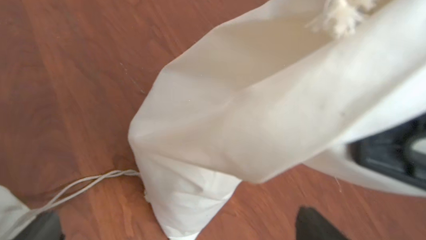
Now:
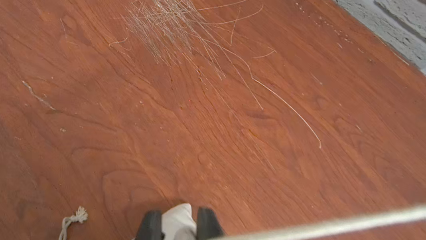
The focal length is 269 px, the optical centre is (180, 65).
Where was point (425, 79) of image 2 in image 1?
hidden
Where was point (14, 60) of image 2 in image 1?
[116, 45]
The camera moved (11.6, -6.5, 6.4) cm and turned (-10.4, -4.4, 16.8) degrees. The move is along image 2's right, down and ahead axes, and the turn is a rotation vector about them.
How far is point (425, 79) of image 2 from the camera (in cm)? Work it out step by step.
Match in image 1: hidden, so can't triangulate
Depth ≈ 40.6 cm
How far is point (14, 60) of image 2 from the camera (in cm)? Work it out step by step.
Match in image 1: (116, 45)
Lens distortion: small
Without the rotation = (116, 45) rotated by (10.4, 4.4, -16.8) degrees = (126, 13)
Parallax in x = 126 - 14 = 112 px
Pixels from centre = 126 - 180 = -54 px
Depth = (focal length × move right - pixels from centre × move ahead) / parallax = (269 × 11.6 - (-54) × 6.4) / 112 = (3120.4 - (-345.6)) / 112 = 3466 / 112 = 30.9 cm
